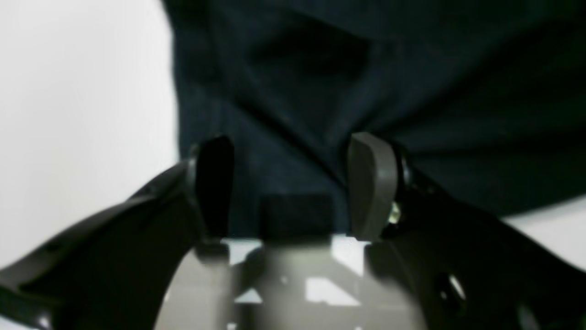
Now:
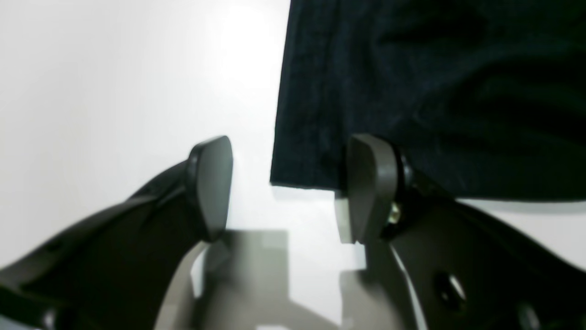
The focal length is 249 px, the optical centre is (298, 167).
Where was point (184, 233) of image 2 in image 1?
on the gripper
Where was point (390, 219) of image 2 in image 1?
on the gripper
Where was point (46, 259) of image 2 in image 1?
on the gripper
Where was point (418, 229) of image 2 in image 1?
on the gripper
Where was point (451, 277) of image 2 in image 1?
on the gripper
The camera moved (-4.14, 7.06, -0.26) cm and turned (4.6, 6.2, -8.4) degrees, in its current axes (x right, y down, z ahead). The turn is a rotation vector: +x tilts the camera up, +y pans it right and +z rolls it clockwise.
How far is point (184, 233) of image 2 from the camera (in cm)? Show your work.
Same point in image 1: it moves with the camera, so can't triangulate
Depth ~ 8.1 cm
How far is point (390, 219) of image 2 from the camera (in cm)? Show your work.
Same point in image 1: it moves with the camera, so can't triangulate
Depth ~ 8.0 cm
